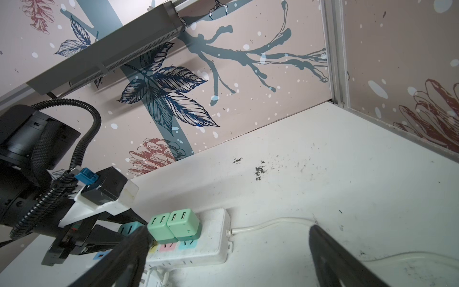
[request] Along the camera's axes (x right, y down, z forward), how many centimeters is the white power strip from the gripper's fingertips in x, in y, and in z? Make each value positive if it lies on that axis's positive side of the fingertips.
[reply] -3.1, 10.6, 15.1
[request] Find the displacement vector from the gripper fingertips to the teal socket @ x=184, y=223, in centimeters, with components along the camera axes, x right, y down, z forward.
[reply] -6.8, 7.0, 15.6
